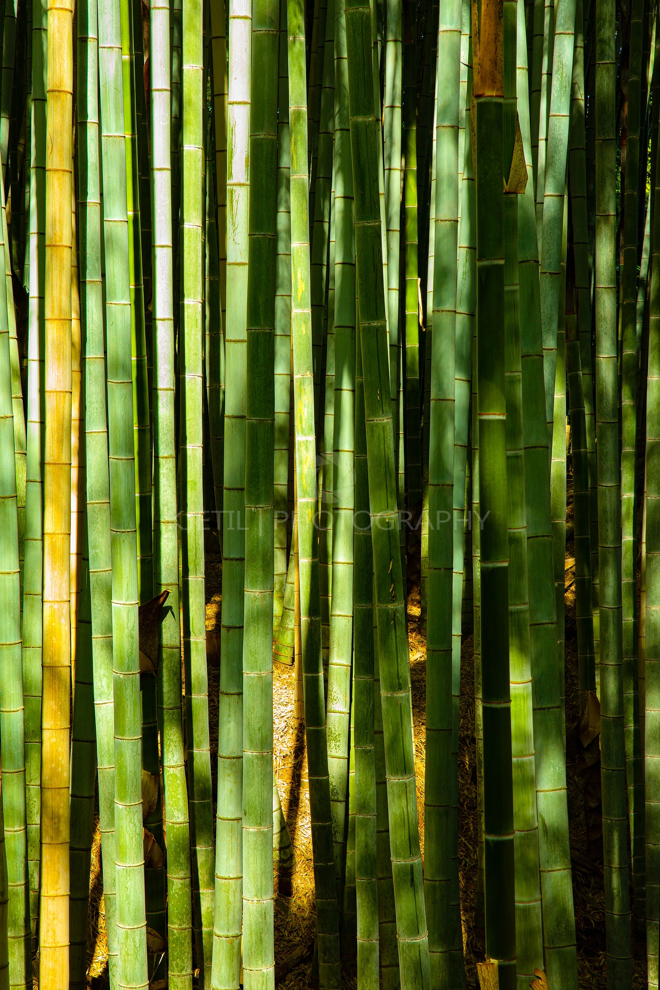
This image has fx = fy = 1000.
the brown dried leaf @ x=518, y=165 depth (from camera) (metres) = 3.3
